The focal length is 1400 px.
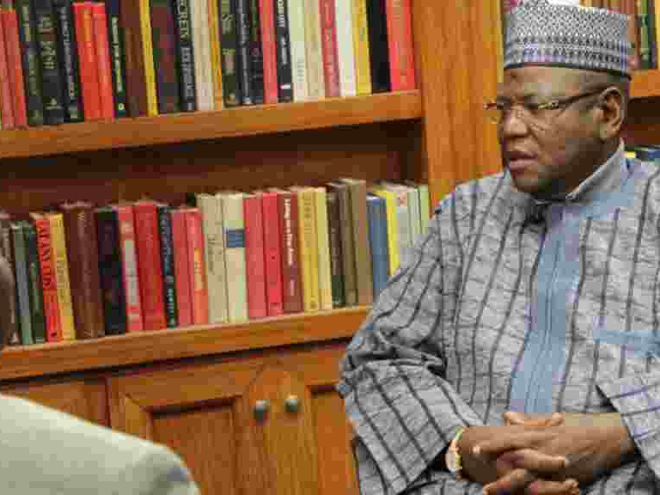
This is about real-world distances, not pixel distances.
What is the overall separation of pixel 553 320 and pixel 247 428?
0.87 metres

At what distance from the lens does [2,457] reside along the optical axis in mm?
1072

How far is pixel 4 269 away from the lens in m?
1.20

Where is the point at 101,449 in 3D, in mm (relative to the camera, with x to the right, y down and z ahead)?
(-181, 161, 1104)

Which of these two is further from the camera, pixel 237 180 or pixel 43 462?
pixel 237 180

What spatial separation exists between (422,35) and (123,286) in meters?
0.82

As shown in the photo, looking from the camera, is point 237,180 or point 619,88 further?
point 237,180

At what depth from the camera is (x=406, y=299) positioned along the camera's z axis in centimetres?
242

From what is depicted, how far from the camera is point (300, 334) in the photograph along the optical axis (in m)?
2.93

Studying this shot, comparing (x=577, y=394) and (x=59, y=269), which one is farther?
(x=59, y=269)

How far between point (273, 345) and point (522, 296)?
29.5 inches

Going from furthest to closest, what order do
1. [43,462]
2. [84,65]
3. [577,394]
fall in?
[84,65] → [577,394] → [43,462]

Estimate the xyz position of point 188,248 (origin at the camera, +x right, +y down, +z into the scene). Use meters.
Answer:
(-0.29, 0.00, 2.89)

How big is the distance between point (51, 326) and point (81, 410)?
7.3 inches

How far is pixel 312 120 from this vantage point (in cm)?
292

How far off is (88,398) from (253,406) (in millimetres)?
342

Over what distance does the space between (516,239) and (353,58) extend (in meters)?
0.71

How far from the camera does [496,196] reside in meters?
2.47

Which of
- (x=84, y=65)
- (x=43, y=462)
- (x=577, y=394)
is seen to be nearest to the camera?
(x=43, y=462)

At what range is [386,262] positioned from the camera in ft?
9.82

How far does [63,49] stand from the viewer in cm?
279

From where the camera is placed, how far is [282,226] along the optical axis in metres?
2.93

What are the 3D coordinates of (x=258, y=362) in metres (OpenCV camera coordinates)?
(-0.15, 0.24, 2.93)
